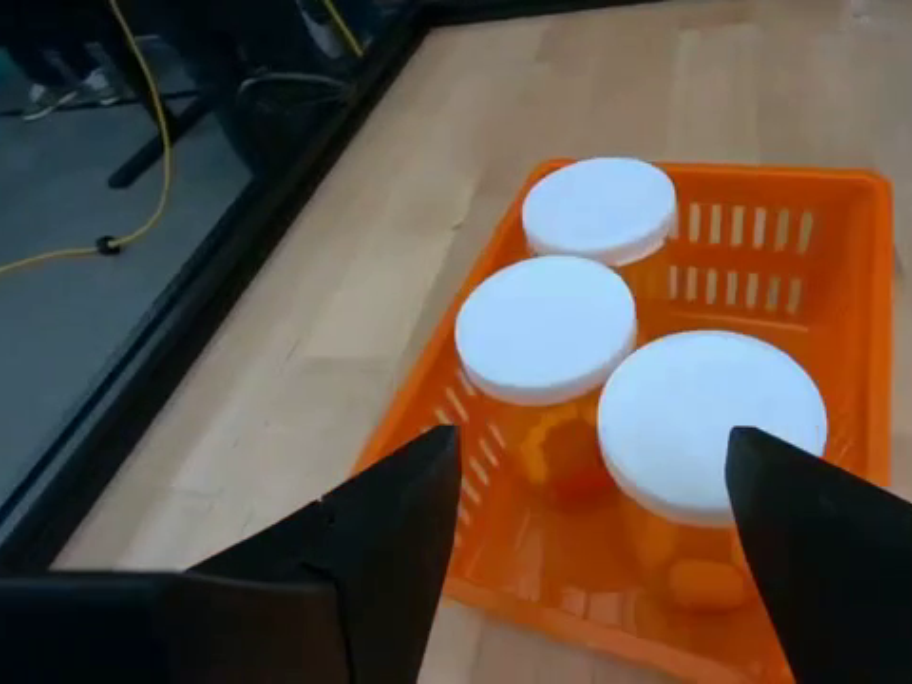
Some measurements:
[request] Judging by the image, how wide do you think the round white cap at x=546, y=322 is? Roughly is fine.
[reply] Approximately 5 centimetres.
[request] Is the low-walled bright-orange plastic basket or the round white cap at x=546, y=322 the nearer one?
[reply] The round white cap.
